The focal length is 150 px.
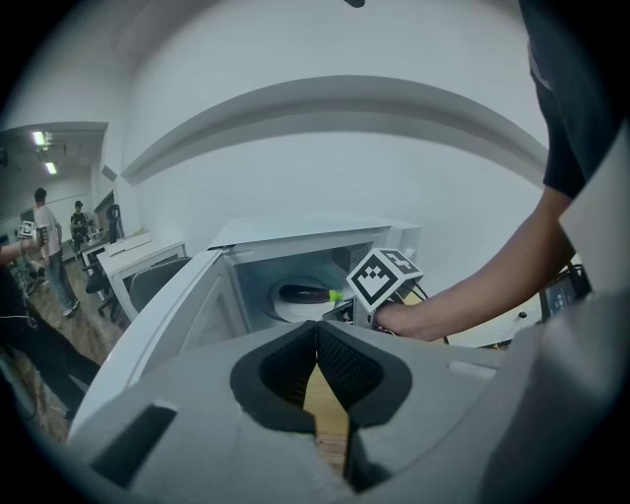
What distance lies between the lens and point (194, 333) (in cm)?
9.1

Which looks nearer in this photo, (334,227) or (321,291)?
(334,227)

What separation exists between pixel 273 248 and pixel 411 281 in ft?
0.681

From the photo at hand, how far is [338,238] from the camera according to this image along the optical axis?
10.54 inches

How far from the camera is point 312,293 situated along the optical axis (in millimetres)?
376

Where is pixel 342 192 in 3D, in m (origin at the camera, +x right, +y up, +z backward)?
(0.110, 0.249, -0.606)

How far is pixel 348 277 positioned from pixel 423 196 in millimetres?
579

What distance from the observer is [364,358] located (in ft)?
0.199

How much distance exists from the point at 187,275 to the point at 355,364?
161 millimetres

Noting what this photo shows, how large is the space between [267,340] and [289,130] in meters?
0.762

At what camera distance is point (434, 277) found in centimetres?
63.0

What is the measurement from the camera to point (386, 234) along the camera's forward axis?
32.3cm

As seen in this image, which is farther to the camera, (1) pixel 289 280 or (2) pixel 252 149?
(2) pixel 252 149

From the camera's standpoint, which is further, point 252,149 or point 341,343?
point 252,149

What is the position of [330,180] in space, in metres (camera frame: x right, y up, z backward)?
(0.059, 0.299, -0.599)

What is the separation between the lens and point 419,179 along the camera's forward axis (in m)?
0.512

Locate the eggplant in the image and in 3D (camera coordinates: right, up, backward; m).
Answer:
[302, 292], at (-0.036, -0.112, -0.382)

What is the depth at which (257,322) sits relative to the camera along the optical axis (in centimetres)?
31.5
